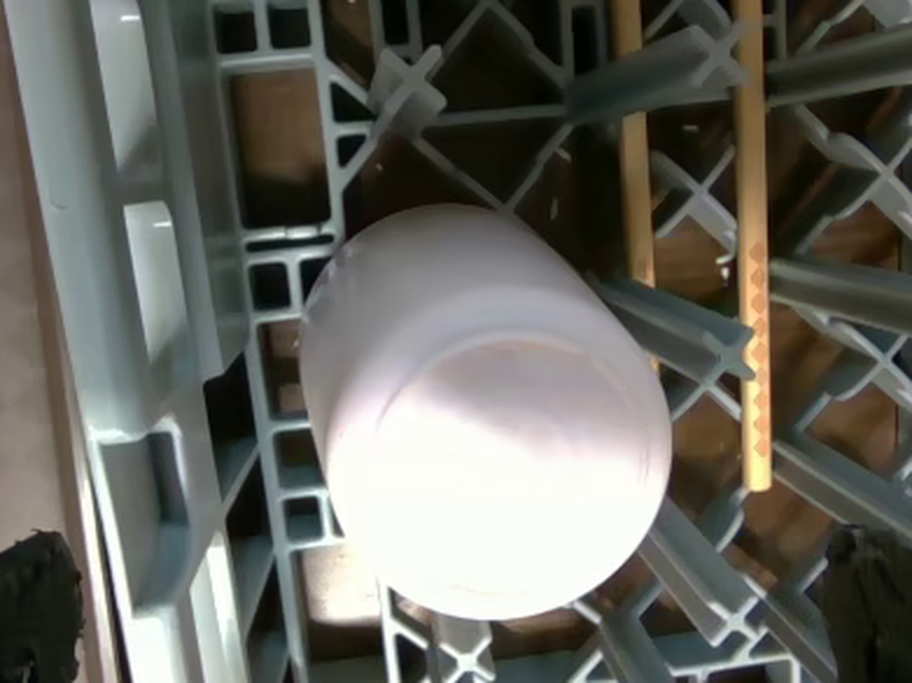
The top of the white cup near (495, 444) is 11 centimetres above the work surface.
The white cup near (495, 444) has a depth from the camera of 12 centimetres.
